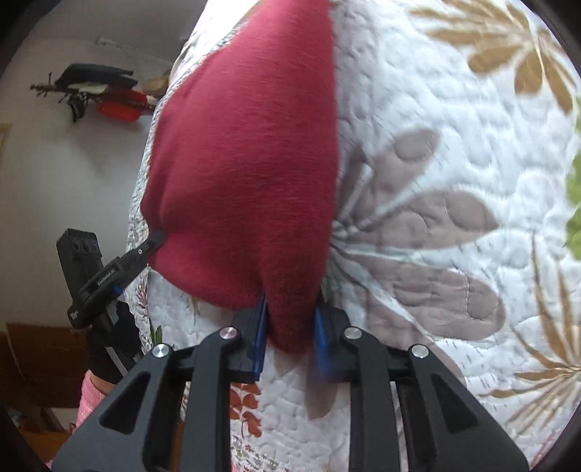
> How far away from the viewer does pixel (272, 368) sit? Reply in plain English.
Seen from the camera, pixel (272, 368) lies at a depth of 144 mm.
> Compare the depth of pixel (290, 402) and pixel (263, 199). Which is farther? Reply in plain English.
Seen from the camera, of pixel (290, 402) and pixel (263, 199) the further one is pixel (290, 402).
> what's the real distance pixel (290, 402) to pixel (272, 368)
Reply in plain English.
A straight line from pixel (290, 402) to pixel (272, 368) would be 31 mm long.
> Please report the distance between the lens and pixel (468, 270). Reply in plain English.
From the viewpoint of this photo, pixel (468, 270) is 70 mm away.
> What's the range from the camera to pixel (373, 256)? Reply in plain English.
The camera sees pixel (373, 256) at a depth of 103 mm.
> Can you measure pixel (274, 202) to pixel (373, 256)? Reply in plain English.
In the real scene, pixel (274, 202) and pixel (373, 256) are separated by 54 mm, point to point.
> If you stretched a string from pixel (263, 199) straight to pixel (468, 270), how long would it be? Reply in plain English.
Pixel (468, 270) lies at a distance from pixel (263, 199) of about 95 mm.
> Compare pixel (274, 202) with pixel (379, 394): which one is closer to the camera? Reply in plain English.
Pixel (274, 202) and pixel (379, 394) differ in depth, and the closer of them is pixel (379, 394).
